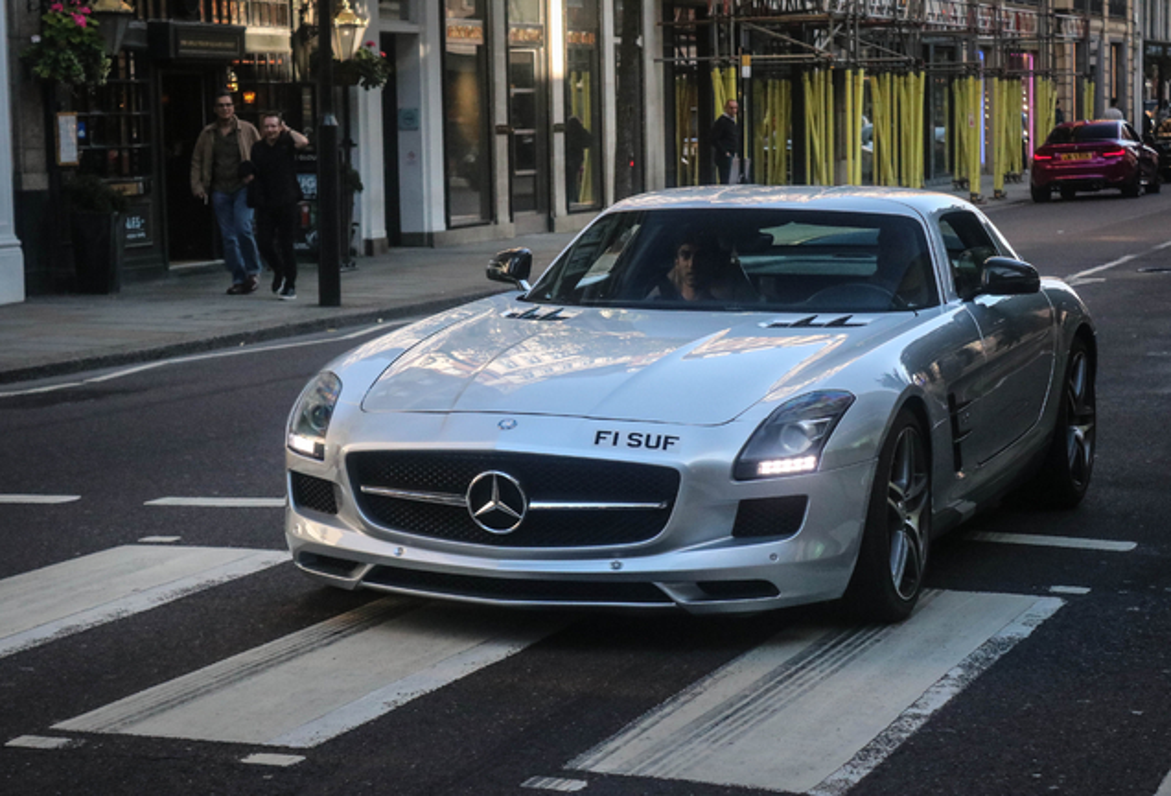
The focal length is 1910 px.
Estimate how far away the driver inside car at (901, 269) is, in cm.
702.3
